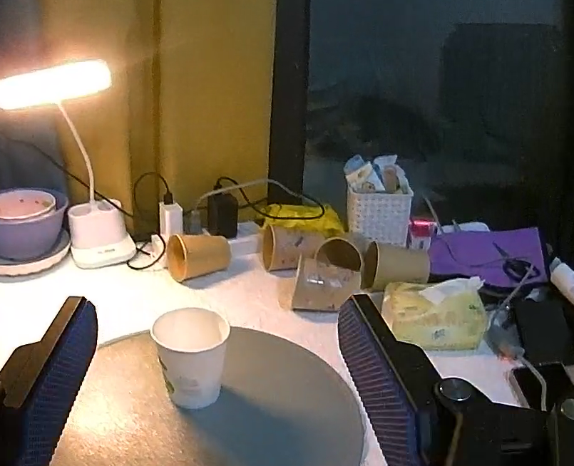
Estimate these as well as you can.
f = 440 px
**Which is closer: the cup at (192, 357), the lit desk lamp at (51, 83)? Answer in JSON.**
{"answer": "cup"}

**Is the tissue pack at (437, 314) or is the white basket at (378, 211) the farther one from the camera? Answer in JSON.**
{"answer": "white basket"}

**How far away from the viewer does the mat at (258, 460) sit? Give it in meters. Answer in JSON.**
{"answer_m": 0.344}

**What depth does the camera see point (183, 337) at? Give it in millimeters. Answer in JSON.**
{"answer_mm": 410}

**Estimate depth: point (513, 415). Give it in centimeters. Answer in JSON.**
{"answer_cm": 7.6}

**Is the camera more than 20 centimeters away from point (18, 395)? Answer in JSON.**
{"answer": false}

